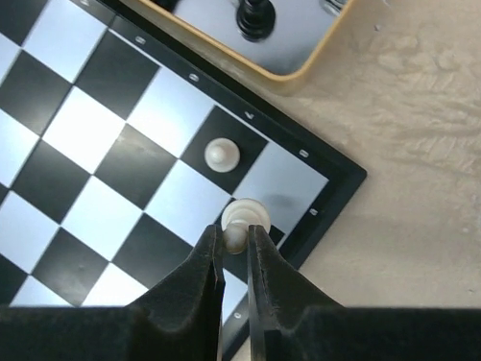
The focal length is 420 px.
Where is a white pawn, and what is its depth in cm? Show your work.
Pixel: (222, 155)
Endpoints: (204, 155), (239, 155)
Apparent span = 239 - 204 = 35 px
Actual span ~ 1.6 cm
Depth = focal length * actual span / apparent span = 420 * 1.6 / 35 = 19.2 cm
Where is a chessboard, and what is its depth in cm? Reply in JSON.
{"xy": [27, 114], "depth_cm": 20.7}
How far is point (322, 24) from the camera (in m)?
0.203
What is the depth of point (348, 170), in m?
0.195
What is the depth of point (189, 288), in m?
0.089
